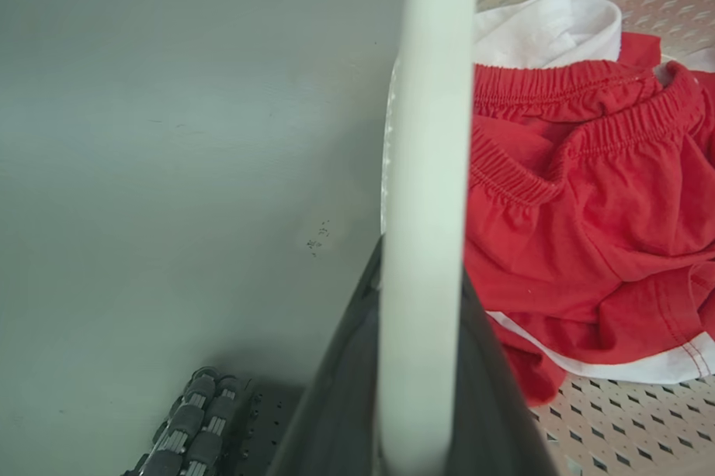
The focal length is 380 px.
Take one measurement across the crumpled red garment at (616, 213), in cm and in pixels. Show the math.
True span ≈ 17.1 cm
Opposite edges: (585, 376), (651, 34)
Span in pixels = sqrt((651 - 585)^2 + (376 - 34)^2) = 348 px
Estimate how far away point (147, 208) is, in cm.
32.8
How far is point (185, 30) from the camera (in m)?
0.31
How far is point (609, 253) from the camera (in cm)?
16.7
